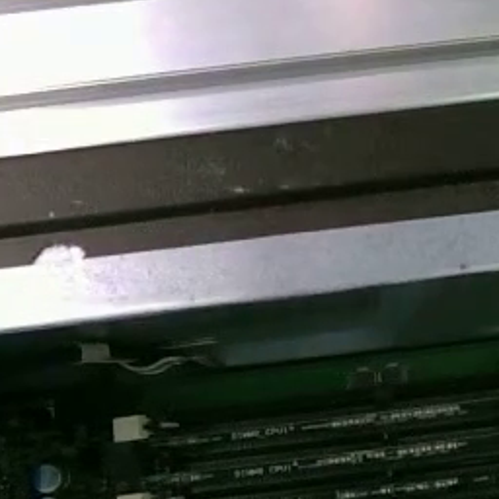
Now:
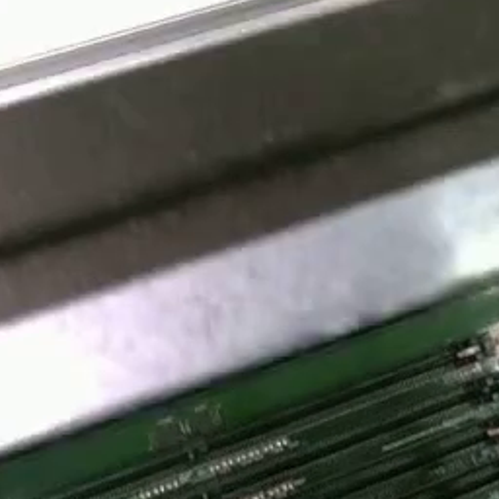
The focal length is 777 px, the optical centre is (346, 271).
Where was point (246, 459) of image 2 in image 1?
[422, 414]
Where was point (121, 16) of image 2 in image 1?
[381, 37]
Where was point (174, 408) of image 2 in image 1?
[372, 360]
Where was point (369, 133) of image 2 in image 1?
out of view
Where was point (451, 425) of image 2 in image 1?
out of view
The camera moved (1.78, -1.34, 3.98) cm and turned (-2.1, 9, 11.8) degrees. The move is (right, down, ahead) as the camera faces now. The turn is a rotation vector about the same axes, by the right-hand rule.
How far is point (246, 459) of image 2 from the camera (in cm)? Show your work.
Same point in image 1: (422, 414)
Lens distortion: small
Without the rotation = (422, 414) rotated by (2.1, -9, -11.8) degrees = (325, 378)
Parallax in y = 378 - 459 = -81 px
Pixels from centre = 378 - 271 = 107 px
Depth = (focal length × move down - pixels from centre × move ahead) / parallax = (777 × (-1.34) - 107 × 3.98) / (-81) = (-1041.18 - 425.86) / (-81) = -1467.04 / (-81) = 18.1 cm
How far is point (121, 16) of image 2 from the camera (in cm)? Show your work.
Same point in image 1: (381, 37)
Lens distortion: small
Without the rotation = (381, 37) rotated by (2.1, -9, -11.8) degrees = (206, 14)
Parallax in x = 206 - 121 = 85 px
Pixels from centre = 206 - 346 = -140 px
Depth = (focal length × move right - pixels from centre × move ahead) / parallax = (777 × 1.78 - (-140) × 3.98) / 85 = (1383.06 - (-557.2)) / 85 = 1940.26 / 85 = 22.8 cm
